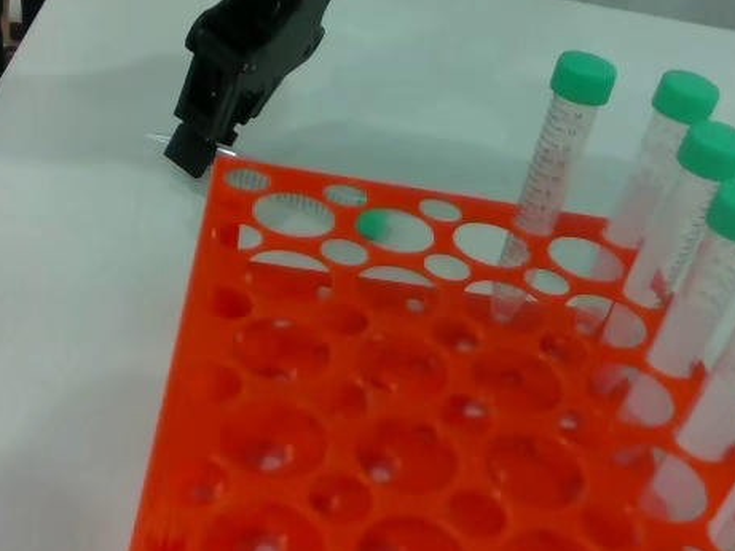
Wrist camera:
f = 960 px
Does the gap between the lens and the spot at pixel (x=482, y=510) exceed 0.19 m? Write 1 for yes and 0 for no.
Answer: 1
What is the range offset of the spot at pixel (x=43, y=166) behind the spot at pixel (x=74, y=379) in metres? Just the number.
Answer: 0.099
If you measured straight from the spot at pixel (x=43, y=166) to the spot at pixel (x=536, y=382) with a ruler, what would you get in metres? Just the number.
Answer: 0.255
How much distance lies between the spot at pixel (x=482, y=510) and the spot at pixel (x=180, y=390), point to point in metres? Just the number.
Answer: 0.090
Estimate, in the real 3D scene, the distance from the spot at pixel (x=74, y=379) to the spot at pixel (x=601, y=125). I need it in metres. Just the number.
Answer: 0.385
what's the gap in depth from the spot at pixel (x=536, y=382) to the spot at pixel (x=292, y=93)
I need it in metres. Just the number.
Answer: 0.238
